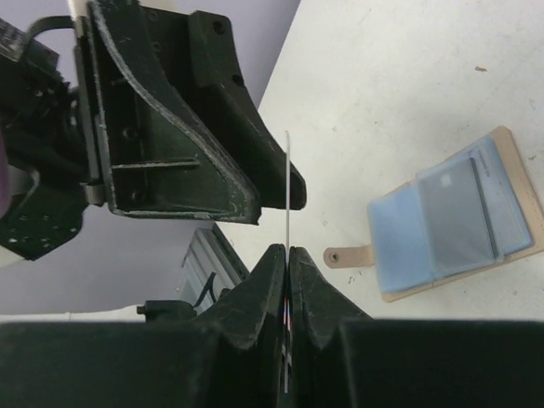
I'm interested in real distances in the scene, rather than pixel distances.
Going straight from the spot at pixel [179, 33] to the spot at pixel [519, 1] covers 29.4 cm.
Going straight from the spot at pixel [407, 289] to the spot at pixel [497, 114] covers 16.8 cm.
Going straight from the spot at pixel [495, 91] to the spot at pixel [495, 157] covers 6.3 cm.
